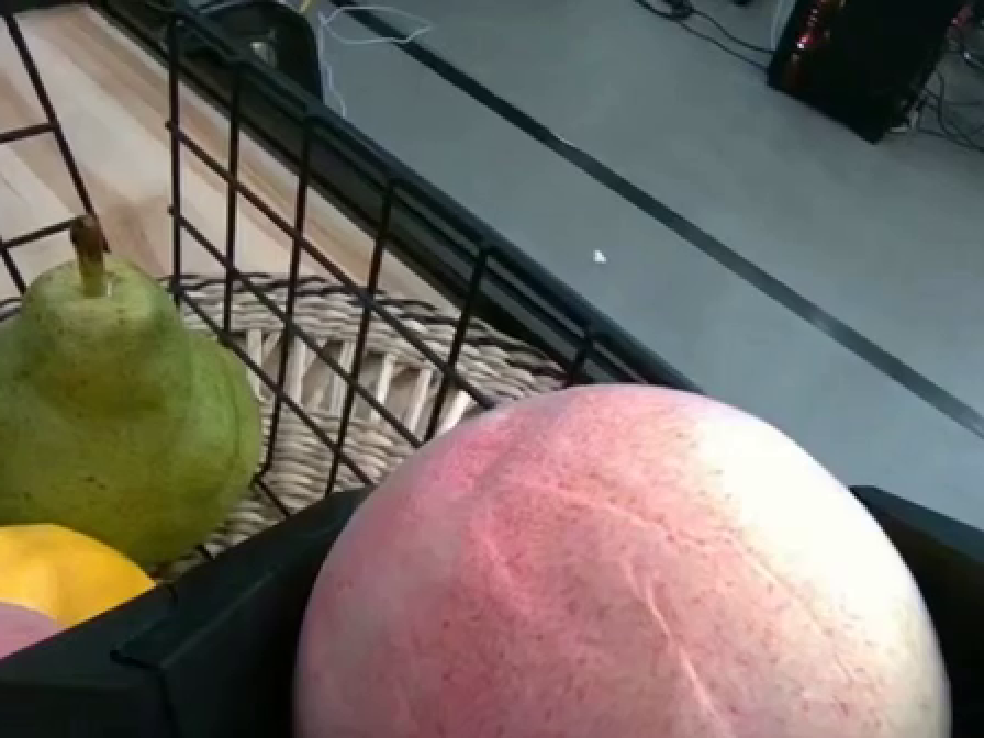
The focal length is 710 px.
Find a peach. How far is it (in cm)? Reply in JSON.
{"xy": [616, 613], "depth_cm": 6.4}
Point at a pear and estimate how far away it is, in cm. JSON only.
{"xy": [99, 440], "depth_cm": 16.1}
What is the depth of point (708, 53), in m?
2.389
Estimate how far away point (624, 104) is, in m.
2.068
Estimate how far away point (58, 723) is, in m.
0.048
